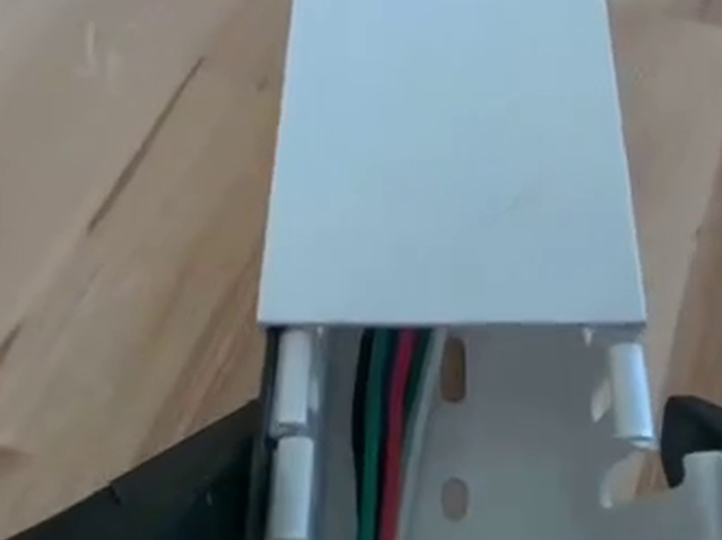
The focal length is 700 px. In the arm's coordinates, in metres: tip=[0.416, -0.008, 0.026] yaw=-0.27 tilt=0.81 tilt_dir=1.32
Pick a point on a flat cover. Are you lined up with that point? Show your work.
Flat cover: pixel (450, 124)
Spot straight below the gripper: (482, 461)
Gap right in the image ≈ -0.004 m
Gap up in the image ≈ 0.038 m
Image right, in the arm's axes = (cos(yaw), sin(yaw)) = (cos(-0.27), sin(-0.27)) = (0.964, -0.267)
Image up, in the arm's axes = (-sin(yaw), cos(yaw)) = (0.267, 0.964)
Move = gap right × image right + gap up × image up = -0.004 × (0.964, -0.267) + 0.038 × (0.267, 0.964) = (0.006, 0.038) m
Goal = tip + move = (0.416, -0.008) + (0.006, 0.038) = (0.422, 0.030) m
Distance to move = √(0.006² + 0.038²) = 0.038 m
Lined up (within 0.02 m)? 0.038 ≥ 0.02, so no
